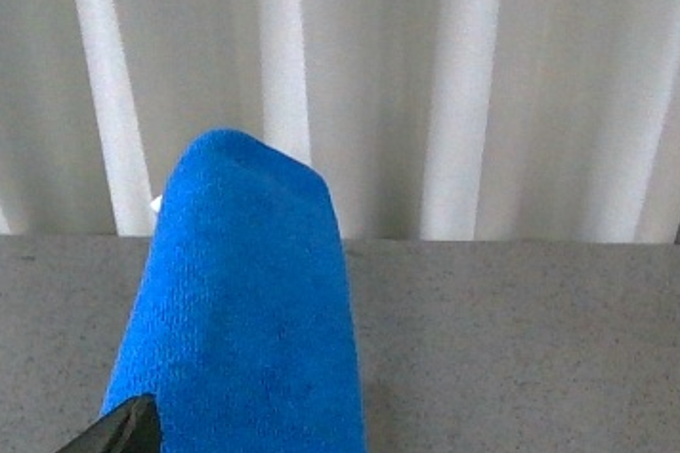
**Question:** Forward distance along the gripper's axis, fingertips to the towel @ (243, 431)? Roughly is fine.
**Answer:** 11 centimeters.

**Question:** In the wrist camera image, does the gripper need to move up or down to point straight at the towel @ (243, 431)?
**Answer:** It has to go down to point at the towel @ (243, 431).

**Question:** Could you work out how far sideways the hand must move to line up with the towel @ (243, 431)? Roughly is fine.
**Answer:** Roughly 6 centimeters to the left for the towel @ (243, 431).

